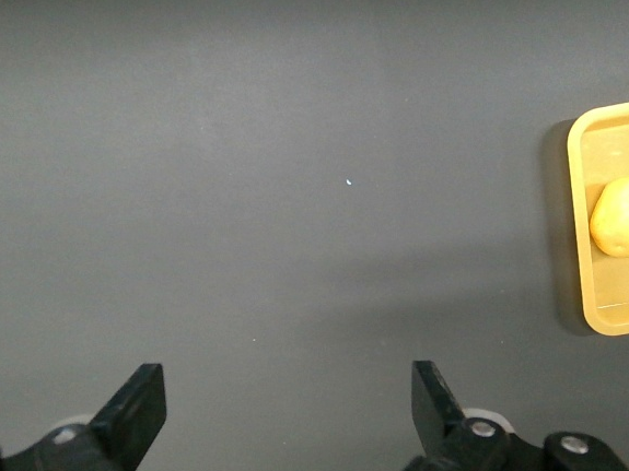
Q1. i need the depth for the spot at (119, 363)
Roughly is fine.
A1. 0.53 m

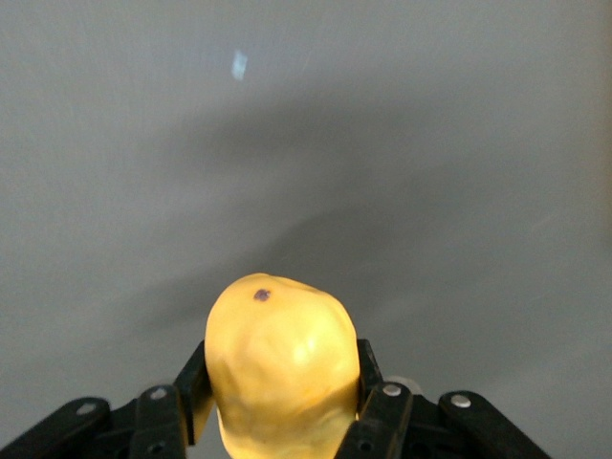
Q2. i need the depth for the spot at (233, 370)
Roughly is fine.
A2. 0.12 m

